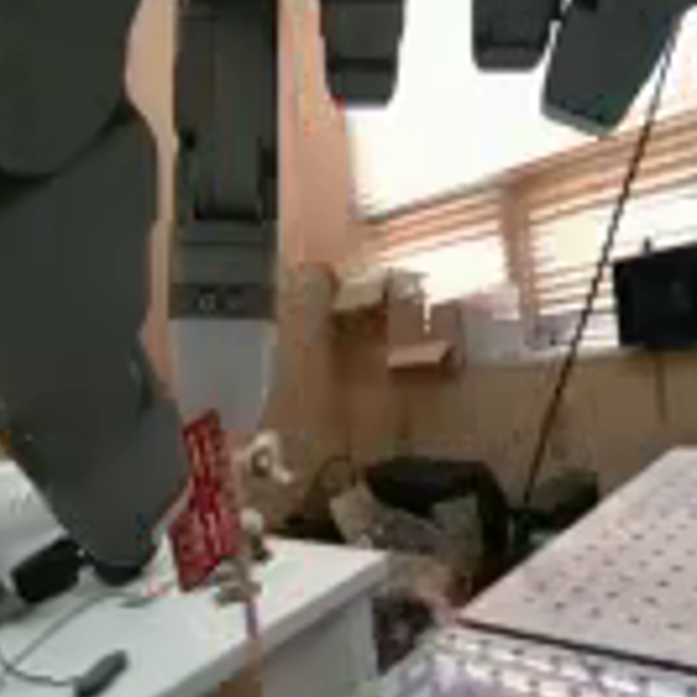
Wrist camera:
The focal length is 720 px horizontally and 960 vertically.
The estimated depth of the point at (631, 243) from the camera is 2.74 m.
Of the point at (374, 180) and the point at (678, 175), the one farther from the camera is the point at (374, 180).
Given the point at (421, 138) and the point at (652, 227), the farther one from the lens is the point at (421, 138).
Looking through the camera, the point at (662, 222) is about 2.64 m away.
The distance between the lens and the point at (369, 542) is 2.74 m.
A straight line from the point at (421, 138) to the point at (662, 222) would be 1.28 m long.
